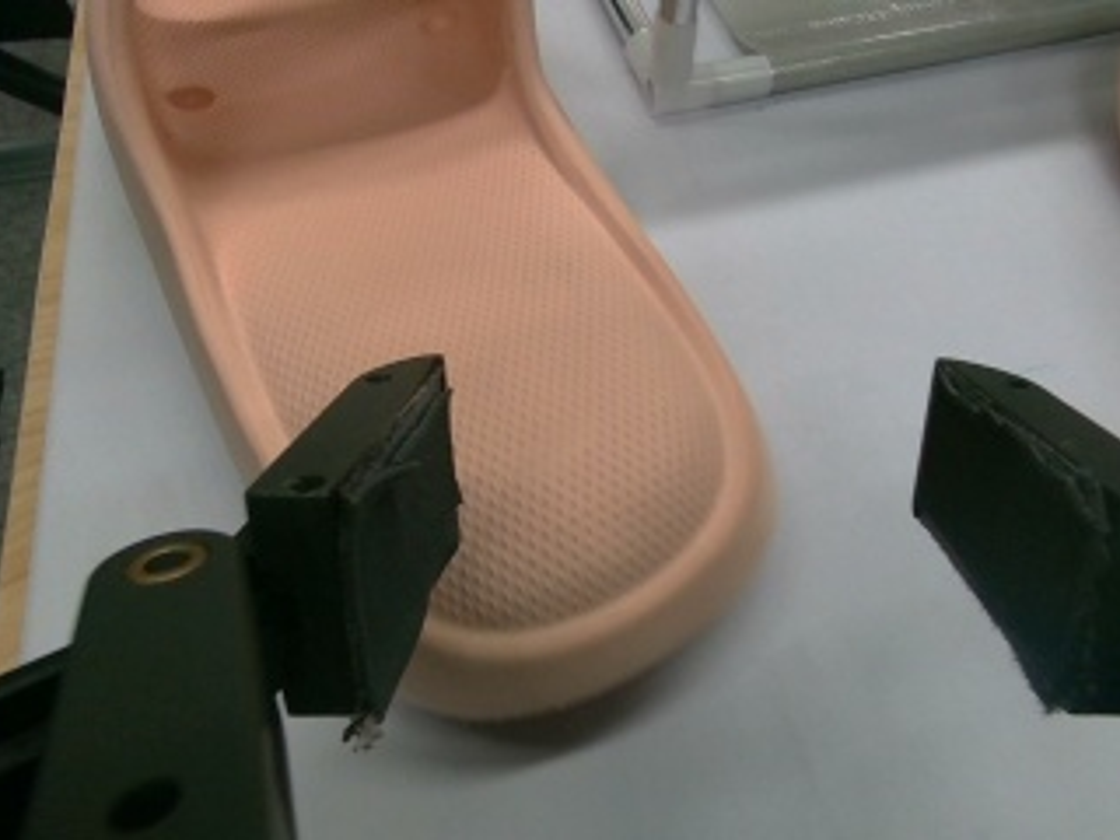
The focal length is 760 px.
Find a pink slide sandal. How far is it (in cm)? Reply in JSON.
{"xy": [379, 211], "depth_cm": 15.8}
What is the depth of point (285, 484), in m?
0.072
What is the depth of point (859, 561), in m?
0.150
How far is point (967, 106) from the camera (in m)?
0.222
